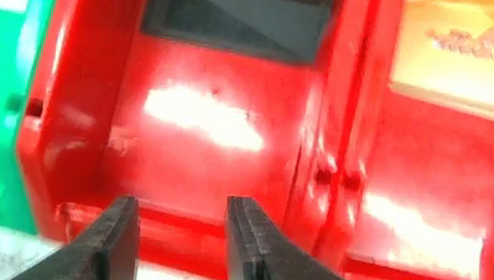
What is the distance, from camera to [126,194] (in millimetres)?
272

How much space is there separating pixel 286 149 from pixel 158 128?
0.219 feet

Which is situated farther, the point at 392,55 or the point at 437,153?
the point at 437,153

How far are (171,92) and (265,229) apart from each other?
0.17m

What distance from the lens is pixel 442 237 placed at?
0.874 feet

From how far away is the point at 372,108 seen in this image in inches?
7.63

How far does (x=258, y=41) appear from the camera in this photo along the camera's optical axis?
0.902 ft

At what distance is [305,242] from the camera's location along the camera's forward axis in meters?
0.19

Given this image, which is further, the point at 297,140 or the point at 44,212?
the point at 297,140

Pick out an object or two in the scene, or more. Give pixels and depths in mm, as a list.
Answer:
- red bins [224,119]: 275 mm

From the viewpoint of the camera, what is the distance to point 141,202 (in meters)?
0.27

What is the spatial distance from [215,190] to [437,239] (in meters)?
0.11

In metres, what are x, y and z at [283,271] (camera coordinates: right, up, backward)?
(0.006, -0.022, -0.092)

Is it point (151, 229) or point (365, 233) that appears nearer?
point (151, 229)

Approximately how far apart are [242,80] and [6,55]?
0.423ft

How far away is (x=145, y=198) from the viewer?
271mm

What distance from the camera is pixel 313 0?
27.5 centimetres

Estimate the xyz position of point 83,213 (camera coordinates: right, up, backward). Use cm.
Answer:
(-7.2, -3.2, -23.2)
